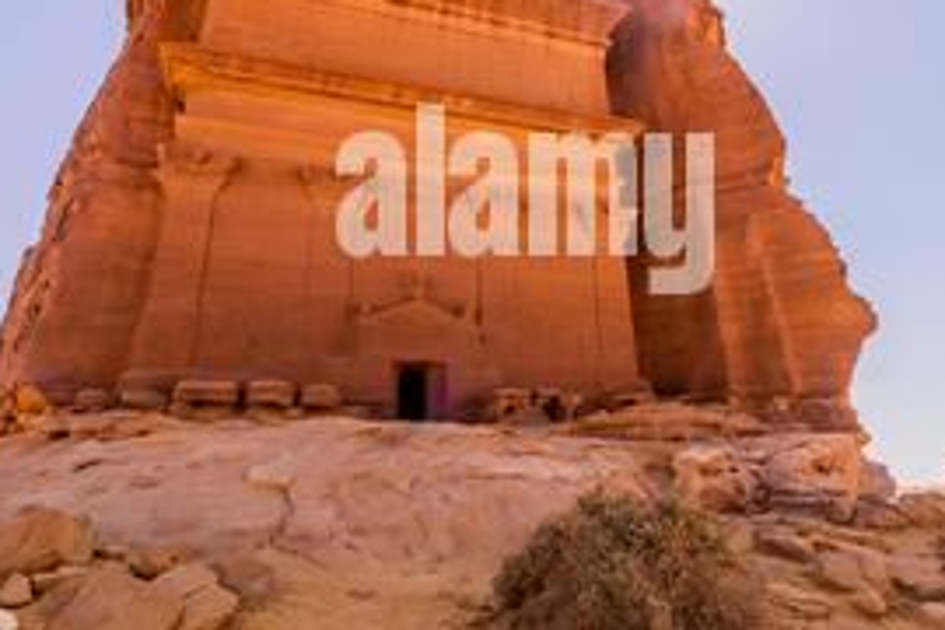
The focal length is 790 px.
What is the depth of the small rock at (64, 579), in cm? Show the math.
Edges: (33, 586), (88, 569)
True size ≈ 37.5 cm
Size in the image = √((88 − 33)² + (586 − 569)²) = 58 px
Depth = focal length × true size / size in the image = 790 × 37.5 / 58 = 510.8 cm
